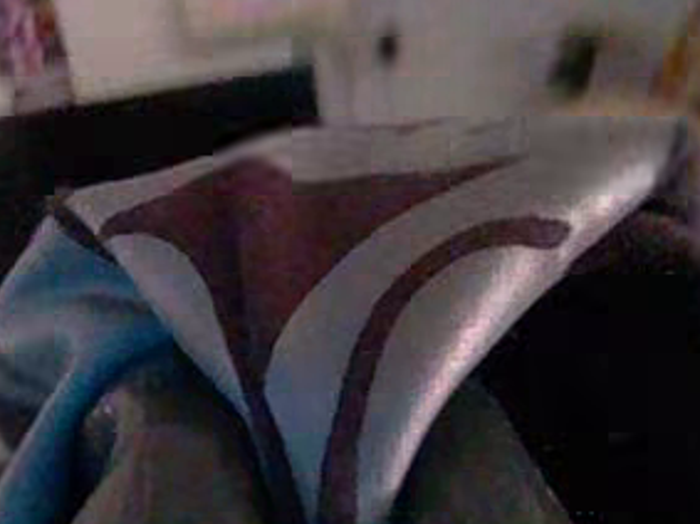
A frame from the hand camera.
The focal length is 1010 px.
Q1. Guess how far the spot at pixel (384, 228) is from the lens. (Unit: m) Number only.
A1. 0.084

Q2. Which is further into the scene, the spot at pixel (421, 502) or the spot at pixel (129, 367)?
A2. spot at pixel (129, 367)

Q3. Which would the camera see as farther away: the spot at pixel (68, 404) or the spot at pixel (231, 490)?
A3. spot at pixel (68, 404)

Q4. How far apart, point to point, are the spot at pixel (231, 490) and the spot at pixel (129, 367)? (Unit: m) Number only.
A4. 0.026

Q5. the depth at the spot at pixel (221, 453)? (Unit: m) Number only.
A5. 0.066

Q6. Compute the norm of the vector from the spot at pixel (421, 502) to the spot at pixel (384, 228). (Unit: m) Number only.
A6. 0.026

Q7. Distance of the spot at pixel (221, 453) relative to the spot at pixel (345, 456)? (Unit: m) Number only.
A7. 0.008

